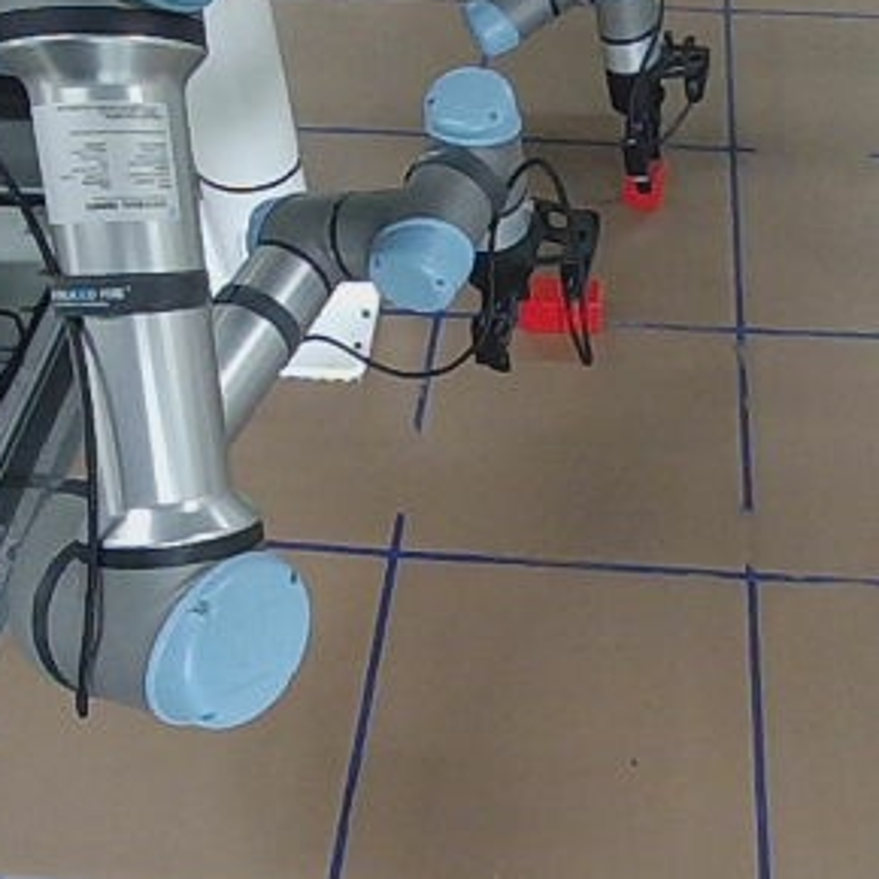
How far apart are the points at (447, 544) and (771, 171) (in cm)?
84.2
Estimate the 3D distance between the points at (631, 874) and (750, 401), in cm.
63.8
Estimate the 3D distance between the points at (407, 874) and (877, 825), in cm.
44.9
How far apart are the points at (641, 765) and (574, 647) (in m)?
0.152
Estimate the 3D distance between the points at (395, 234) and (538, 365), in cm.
55.2
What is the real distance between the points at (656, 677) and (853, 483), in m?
0.365
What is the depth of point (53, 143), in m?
0.620
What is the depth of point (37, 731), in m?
1.124
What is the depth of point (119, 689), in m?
0.718
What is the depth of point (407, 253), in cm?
87.3
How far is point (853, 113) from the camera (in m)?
1.764
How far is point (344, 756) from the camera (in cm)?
111.3
